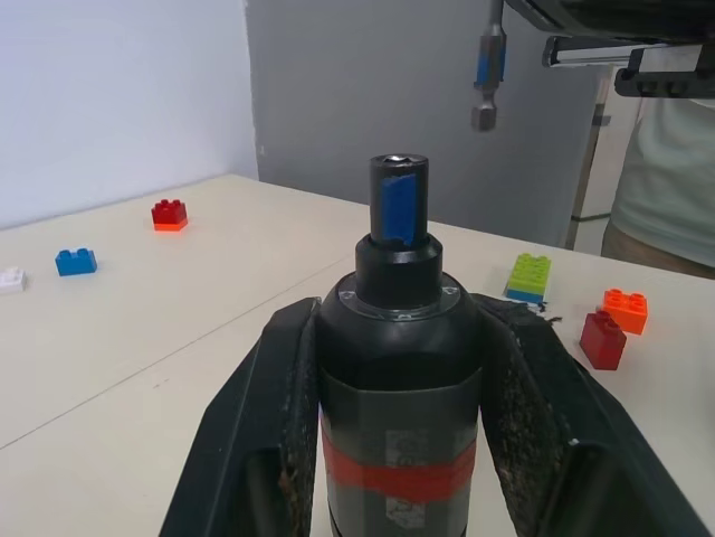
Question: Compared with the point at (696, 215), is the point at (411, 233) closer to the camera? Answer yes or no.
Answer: yes

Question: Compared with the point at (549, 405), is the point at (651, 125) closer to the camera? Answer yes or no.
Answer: no

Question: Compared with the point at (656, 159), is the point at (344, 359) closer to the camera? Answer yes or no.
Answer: yes

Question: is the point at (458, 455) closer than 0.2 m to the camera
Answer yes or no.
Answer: yes

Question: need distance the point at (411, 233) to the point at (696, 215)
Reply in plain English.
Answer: Roughly 0.870 m.

